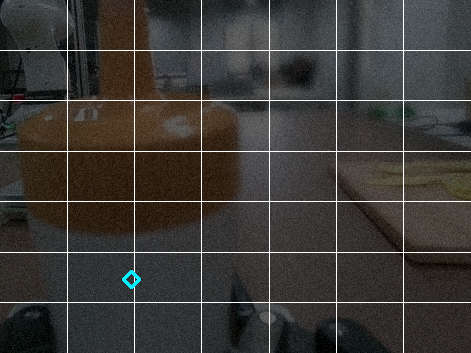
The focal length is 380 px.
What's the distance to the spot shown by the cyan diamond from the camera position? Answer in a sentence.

The depth is 8.7 centimetres.

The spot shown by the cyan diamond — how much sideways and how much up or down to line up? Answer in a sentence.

The move is 0.2 centimetres to the left and 3.7 centimetres up.

